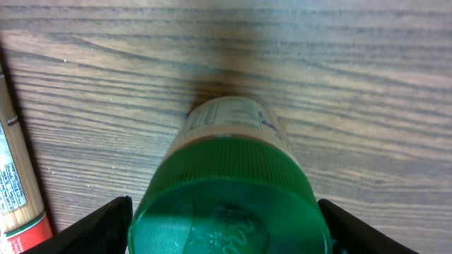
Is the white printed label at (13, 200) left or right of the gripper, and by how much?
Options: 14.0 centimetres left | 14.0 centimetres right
14.0 centimetres left

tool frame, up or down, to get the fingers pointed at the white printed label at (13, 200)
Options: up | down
down

